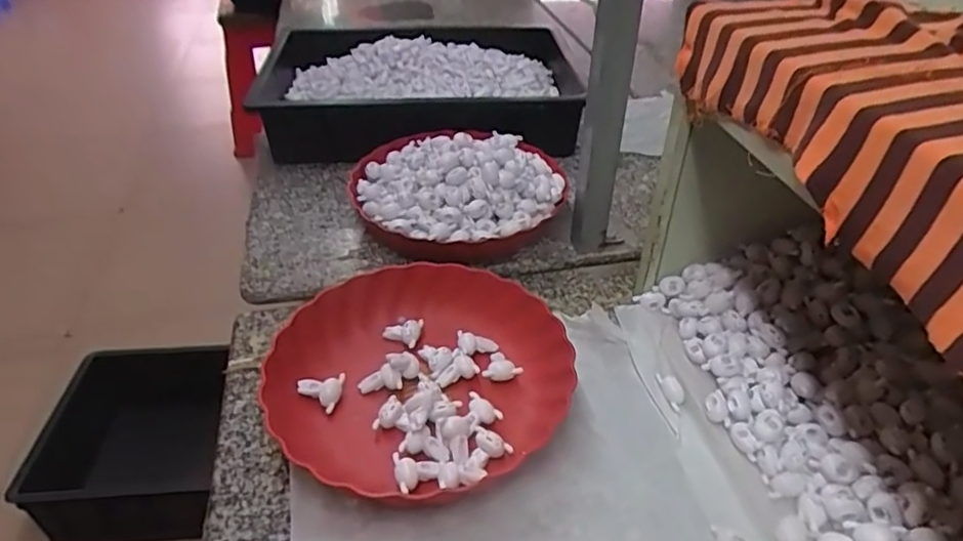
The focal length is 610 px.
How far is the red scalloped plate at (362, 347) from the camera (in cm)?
51.9
